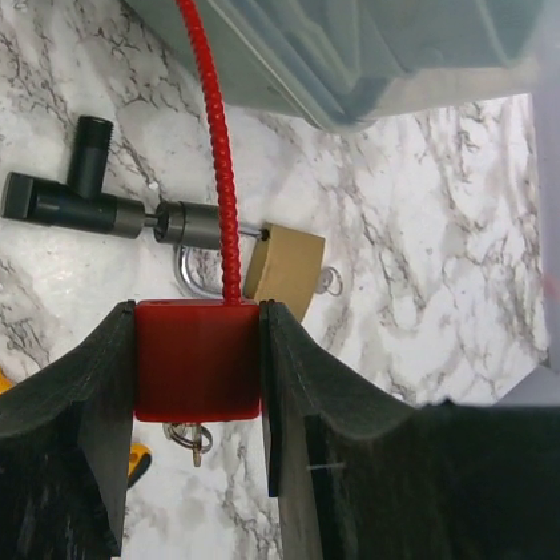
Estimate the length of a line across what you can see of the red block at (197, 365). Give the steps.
True size ~ 3.1 cm
Edge pixels: (197, 301), (197, 422)
Size in pixels = 422 - 301 = 121 px
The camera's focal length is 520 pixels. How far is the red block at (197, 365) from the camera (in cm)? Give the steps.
Distance = focal length * true size / size in pixels = 520 * 3.1 / 121 = 13.3 cm
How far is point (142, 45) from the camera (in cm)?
30.6
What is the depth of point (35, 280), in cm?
30.0
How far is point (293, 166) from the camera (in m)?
0.377
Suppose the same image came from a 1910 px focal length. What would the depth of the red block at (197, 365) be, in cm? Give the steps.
Distance = focal length * true size / size in pixels = 1910 * 3.1 / 121 = 48.9 cm
